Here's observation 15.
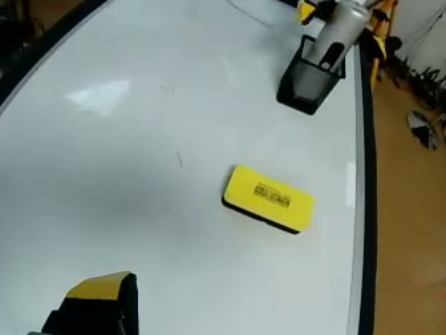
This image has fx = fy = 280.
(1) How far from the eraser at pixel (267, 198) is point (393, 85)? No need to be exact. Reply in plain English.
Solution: ~229 cm
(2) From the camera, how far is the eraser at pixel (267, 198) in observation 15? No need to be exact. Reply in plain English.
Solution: I'd say 33 cm.
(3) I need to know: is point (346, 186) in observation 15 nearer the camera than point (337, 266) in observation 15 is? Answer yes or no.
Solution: no
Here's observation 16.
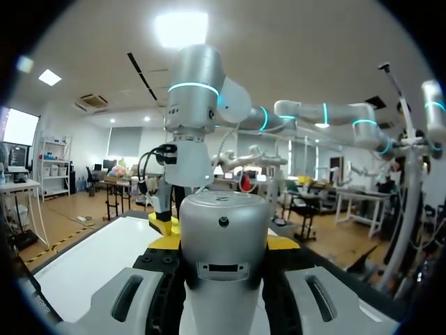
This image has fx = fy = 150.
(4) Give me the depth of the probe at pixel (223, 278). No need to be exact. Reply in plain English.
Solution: Roughly 7 cm from the viewpoint.
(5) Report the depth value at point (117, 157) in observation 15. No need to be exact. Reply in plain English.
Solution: Maybe 34 cm.
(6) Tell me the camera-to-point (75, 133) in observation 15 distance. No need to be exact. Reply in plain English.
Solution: It's 35 cm away.
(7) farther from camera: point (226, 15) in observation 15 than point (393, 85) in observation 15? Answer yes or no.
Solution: no
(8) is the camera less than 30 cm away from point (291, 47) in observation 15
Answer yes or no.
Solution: no
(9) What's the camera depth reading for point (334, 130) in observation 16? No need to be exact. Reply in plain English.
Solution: Depth: 378 cm.
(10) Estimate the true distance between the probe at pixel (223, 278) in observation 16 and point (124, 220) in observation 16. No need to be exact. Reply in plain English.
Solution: That's roughly 56 cm.
